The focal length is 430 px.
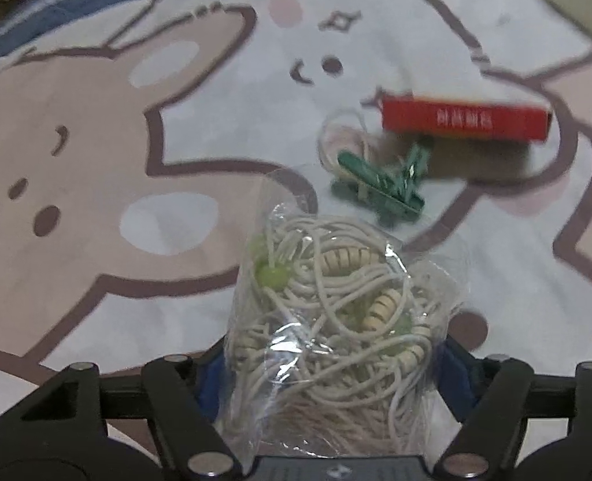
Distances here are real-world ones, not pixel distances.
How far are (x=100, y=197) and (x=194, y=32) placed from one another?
7.08 inches

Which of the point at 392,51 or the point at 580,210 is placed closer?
the point at 580,210

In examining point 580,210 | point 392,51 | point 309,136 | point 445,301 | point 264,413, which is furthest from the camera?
point 392,51

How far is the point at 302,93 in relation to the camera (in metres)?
0.29

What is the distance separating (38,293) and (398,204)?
0.22 m

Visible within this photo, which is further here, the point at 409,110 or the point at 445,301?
the point at 409,110

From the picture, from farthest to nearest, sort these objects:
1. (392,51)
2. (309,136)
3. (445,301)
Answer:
(392,51)
(309,136)
(445,301)

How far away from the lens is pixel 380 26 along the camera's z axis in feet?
1.03

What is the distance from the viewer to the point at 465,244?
0.21 m

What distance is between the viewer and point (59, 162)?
0.30 m

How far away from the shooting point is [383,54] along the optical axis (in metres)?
0.30

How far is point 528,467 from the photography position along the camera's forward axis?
5.2 cm

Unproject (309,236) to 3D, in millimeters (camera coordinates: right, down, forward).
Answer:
(5, -1, 150)

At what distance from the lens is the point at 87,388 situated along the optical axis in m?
0.09

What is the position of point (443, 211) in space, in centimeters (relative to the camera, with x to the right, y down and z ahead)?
(7.9, -1.5, 22.4)

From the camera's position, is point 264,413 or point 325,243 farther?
point 325,243

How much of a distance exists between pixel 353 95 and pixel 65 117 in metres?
0.24

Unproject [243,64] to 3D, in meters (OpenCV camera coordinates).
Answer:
(-0.043, -0.138, 0.320)

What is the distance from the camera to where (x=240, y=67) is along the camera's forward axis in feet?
1.05

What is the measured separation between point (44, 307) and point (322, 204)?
0.585ft

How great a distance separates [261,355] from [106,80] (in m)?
0.32

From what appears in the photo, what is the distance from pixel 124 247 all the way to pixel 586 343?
258mm

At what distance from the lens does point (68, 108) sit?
33.0cm
